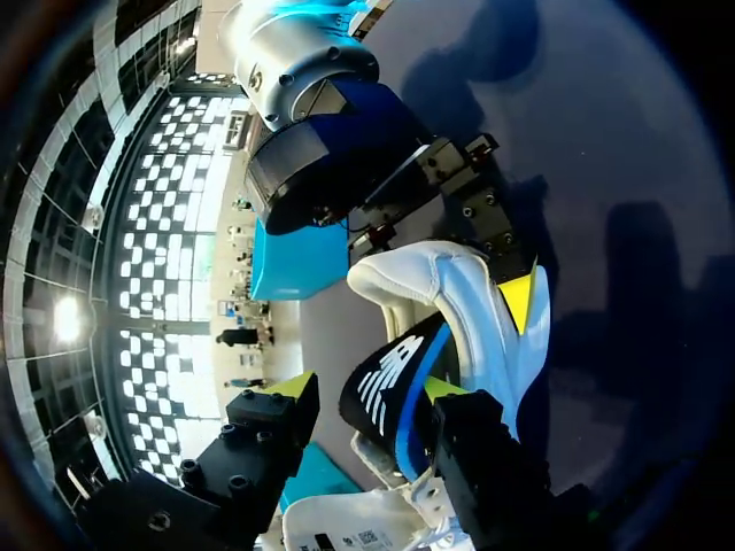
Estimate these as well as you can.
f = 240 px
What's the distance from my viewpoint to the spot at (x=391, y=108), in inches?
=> Around 4.5 in
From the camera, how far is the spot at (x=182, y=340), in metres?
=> Around 4.778 m
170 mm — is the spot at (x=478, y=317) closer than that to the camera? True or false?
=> True
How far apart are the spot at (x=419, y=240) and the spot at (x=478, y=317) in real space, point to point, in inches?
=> Around 6.5 in
